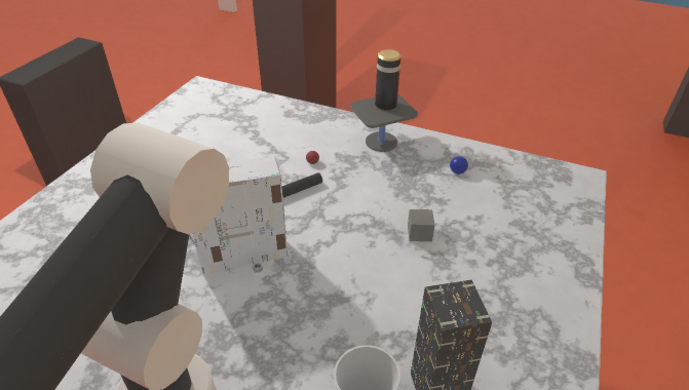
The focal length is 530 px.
how about the surface at (678, 220), is it farther than 200 inches from the camera
No.

Is the surface at (72, 129) less than 200 inches from the camera?
Yes.

Looking at this photo, what's the depth of the cup at (366, 385)?
31.6 inches from the camera.

From this vantage point, how far off is the surface at (343, 278)?
Maybe 38.6 inches.

